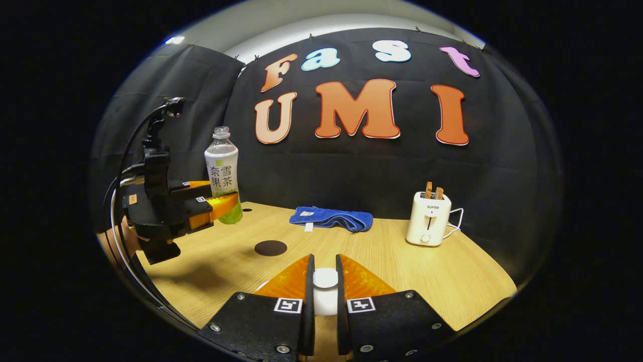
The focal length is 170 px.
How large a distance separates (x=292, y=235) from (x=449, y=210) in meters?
0.506

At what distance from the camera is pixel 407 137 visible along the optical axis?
1.711 feet

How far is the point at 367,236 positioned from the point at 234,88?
1408mm

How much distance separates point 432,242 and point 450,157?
362 mm

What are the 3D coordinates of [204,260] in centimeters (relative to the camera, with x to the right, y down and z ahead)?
(-31.7, 22.7, 29.3)

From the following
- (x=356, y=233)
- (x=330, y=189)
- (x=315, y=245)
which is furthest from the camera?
(x=330, y=189)

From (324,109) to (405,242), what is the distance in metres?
0.680

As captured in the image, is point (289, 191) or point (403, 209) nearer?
point (403, 209)

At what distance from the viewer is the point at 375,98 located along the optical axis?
1.770ft

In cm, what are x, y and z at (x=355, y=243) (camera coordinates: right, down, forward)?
(10.1, 20.5, 46.0)

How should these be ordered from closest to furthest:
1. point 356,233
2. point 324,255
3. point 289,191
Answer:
point 324,255
point 356,233
point 289,191

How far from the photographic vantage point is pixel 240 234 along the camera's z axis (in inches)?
19.02

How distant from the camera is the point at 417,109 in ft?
1.546

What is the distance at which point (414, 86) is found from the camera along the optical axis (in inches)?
17.66

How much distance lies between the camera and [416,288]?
0.687 ft

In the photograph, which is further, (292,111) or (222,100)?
(222,100)

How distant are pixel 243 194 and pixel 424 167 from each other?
100.5 centimetres

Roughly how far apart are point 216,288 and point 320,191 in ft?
1.989

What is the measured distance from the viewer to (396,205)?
608 mm

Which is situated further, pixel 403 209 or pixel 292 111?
pixel 292 111

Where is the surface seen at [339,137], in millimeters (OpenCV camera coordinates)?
(71, -232, 644)

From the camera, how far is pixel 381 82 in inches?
20.03

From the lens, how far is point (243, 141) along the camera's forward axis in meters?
0.868
